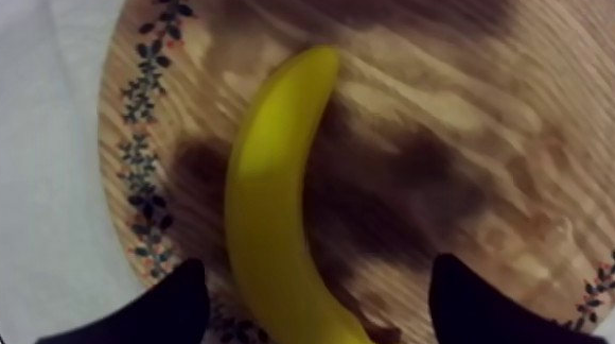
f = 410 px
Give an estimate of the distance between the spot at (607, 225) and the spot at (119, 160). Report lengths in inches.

9.7in.

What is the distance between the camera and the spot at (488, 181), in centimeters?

17.8cm.

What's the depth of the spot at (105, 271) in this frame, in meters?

0.191m.

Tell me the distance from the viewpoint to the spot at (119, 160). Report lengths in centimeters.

17.3cm.

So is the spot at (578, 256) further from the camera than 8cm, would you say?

Yes.

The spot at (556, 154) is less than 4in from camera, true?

No.

